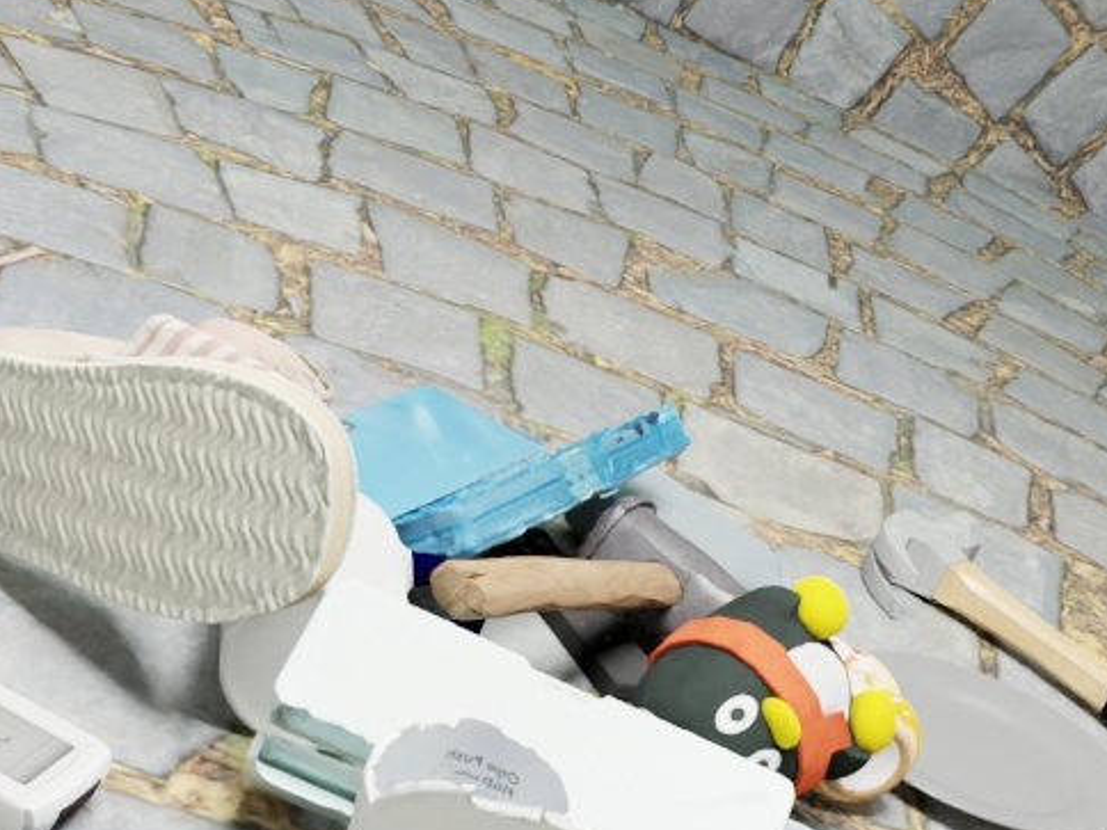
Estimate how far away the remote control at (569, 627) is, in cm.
108.0
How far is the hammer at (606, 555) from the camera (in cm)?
96.6
